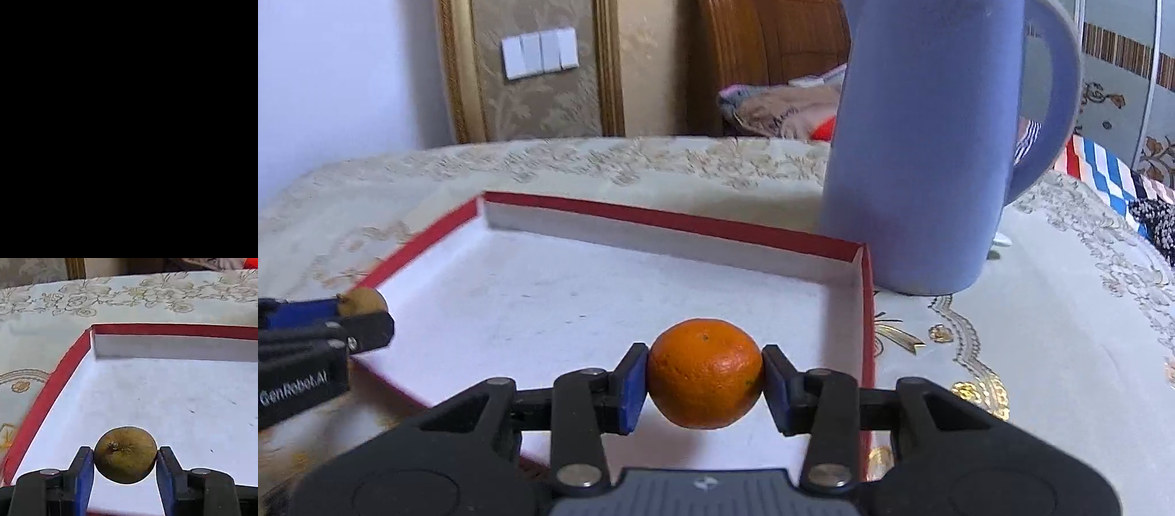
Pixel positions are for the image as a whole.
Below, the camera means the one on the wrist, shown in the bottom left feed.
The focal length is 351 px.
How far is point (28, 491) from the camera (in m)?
0.089
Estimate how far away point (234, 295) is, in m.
0.464
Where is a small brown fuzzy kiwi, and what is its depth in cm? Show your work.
Position in the image: (126, 456)
Opposite edges: (125, 426), (125, 483)
Size in pixels = 483 − 426 = 57 px
Physical size ≈ 2.6 cm
Distance from the camera = focal length × physical size ÷ size in pixels = 351 × 2.6 ÷ 57 = 16.0 cm
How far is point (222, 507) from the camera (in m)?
0.081
